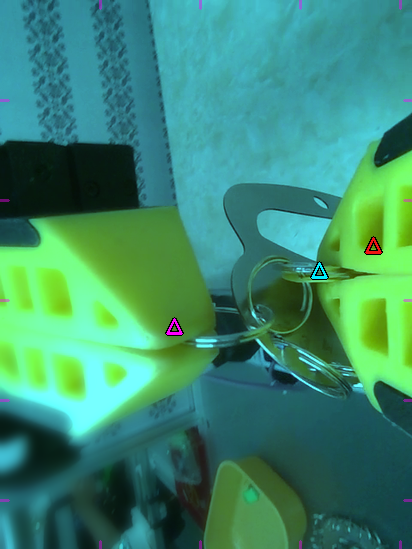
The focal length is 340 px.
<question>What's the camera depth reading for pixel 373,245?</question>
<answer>The photo places pixel 373,245 at a depth of 70 millimetres.</answer>
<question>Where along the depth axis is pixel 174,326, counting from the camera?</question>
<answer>Seen from the camera, pixel 174,326 lies at a depth of 60 millimetres.</answer>
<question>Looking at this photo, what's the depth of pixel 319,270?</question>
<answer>The distance from the camera to pixel 319,270 is 85 millimetres.</answer>
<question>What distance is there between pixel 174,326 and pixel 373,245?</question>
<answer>Measured point to point, pixel 174,326 and pixel 373,245 are 44 millimetres apart.</answer>
